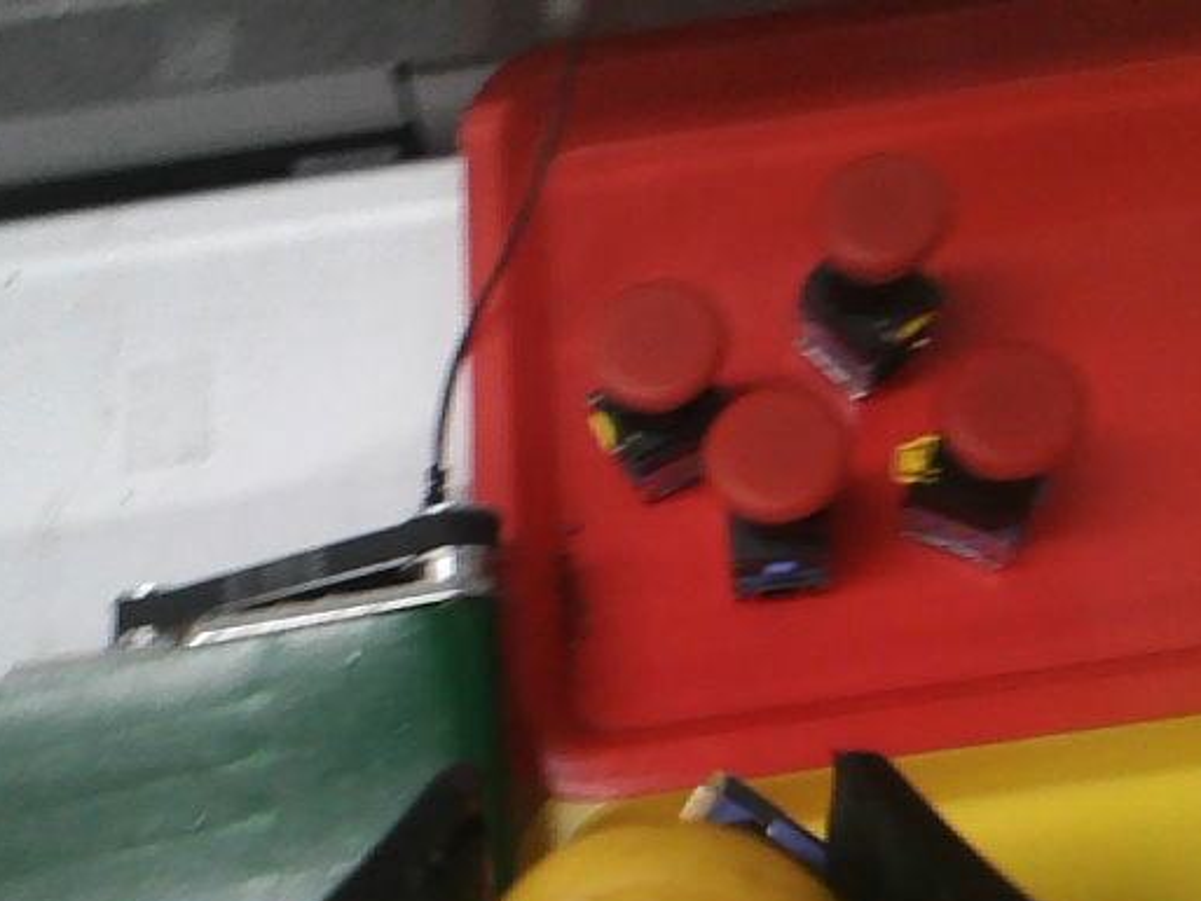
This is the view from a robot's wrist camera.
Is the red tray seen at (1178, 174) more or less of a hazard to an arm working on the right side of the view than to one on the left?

more

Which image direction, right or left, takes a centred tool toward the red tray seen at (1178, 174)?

right

